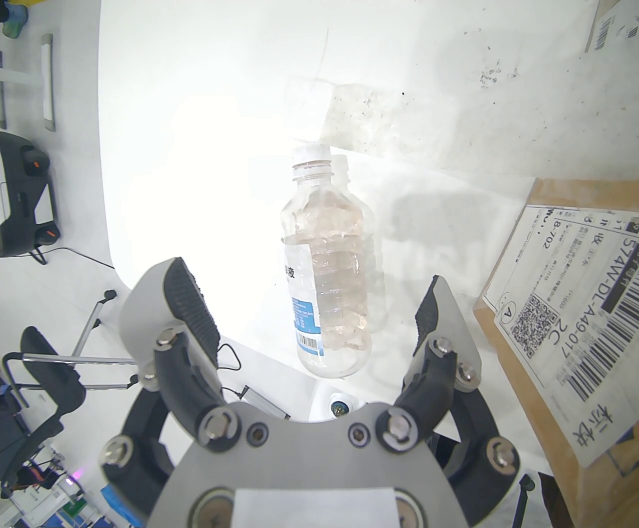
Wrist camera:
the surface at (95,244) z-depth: 130.2 cm
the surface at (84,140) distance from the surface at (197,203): 139.9 cm
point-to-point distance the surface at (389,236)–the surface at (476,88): 11.8 cm
